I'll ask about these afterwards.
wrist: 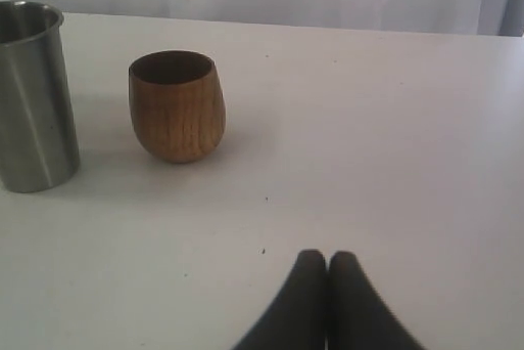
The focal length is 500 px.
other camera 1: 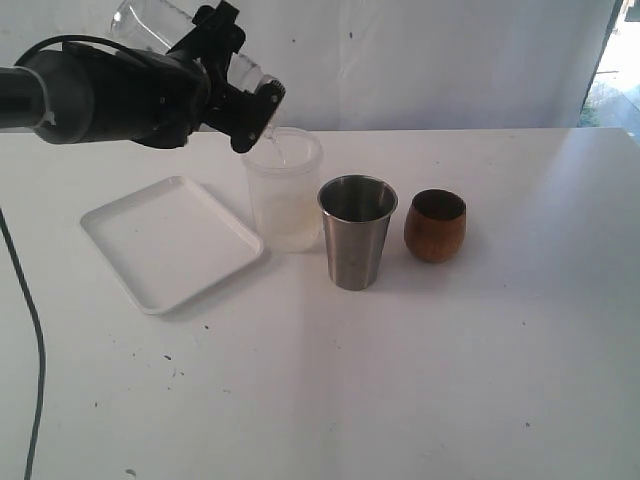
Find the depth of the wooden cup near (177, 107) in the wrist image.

419 mm from the camera.

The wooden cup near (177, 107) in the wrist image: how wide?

Maybe 80 mm.

